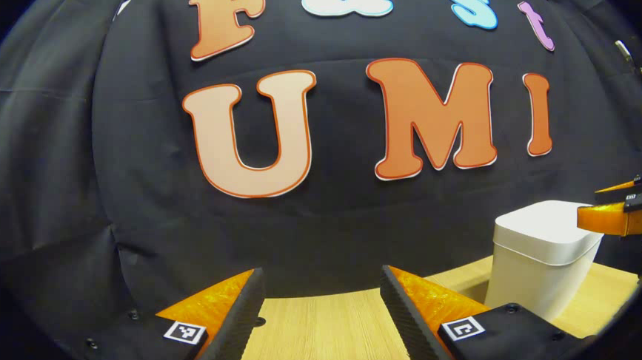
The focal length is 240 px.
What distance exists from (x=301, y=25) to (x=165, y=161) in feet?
1.705

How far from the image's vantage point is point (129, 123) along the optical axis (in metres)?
0.428

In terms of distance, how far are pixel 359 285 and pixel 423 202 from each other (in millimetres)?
332

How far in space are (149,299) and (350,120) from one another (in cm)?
73.8

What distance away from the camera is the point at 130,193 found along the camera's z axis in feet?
1.429

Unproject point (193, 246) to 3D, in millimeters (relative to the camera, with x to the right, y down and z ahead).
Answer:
(-338, 205, 545)

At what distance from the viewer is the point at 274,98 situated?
1.625 ft

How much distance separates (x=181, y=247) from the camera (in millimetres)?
524

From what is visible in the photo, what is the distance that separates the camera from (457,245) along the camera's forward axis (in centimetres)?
61.9

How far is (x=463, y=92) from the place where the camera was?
50.9 centimetres

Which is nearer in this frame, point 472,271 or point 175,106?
point 175,106

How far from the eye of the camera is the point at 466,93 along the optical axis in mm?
509

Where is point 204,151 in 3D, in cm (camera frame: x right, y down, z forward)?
(-27.5, -7.5, 51.0)

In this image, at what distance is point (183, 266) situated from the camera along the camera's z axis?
52.1 cm

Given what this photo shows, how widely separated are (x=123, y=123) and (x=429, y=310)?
2.184ft

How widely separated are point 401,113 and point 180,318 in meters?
0.567

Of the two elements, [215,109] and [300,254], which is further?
[300,254]

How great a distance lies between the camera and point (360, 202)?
0.565m

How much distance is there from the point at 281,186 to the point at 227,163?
0.141 metres

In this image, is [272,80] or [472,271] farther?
[472,271]

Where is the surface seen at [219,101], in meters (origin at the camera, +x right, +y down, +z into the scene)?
(-0.237, -0.206, 0.489)
